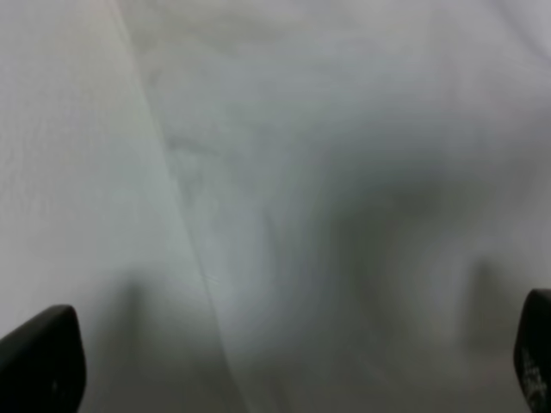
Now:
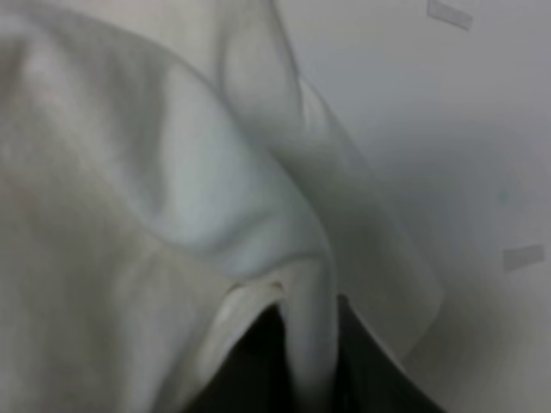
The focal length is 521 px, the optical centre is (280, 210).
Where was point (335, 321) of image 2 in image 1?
on the gripper
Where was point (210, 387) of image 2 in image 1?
on the gripper
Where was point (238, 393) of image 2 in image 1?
on the gripper
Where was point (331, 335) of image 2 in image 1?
on the gripper
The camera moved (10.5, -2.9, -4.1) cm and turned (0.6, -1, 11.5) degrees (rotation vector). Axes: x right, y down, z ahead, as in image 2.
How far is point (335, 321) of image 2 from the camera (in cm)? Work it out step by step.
In image 1: it moves with the camera, so can't triangulate
Estimated depth ≈ 10.7 cm
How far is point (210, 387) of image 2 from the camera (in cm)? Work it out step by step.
In image 1: it moves with the camera, so can't triangulate
Estimated depth ≈ 8.6 cm
